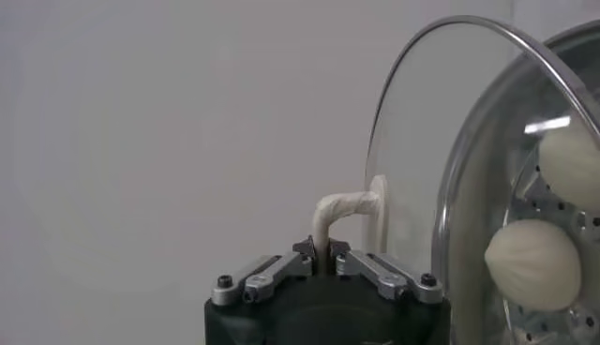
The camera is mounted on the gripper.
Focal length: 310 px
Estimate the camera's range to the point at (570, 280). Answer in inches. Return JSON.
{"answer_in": 9.3}
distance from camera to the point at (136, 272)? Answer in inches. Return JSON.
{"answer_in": 19.7}
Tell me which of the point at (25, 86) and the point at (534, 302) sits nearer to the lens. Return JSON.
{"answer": "point at (534, 302)"}
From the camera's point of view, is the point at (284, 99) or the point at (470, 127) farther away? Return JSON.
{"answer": "point at (284, 99)"}
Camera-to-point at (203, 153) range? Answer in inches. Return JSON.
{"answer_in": 19.8}
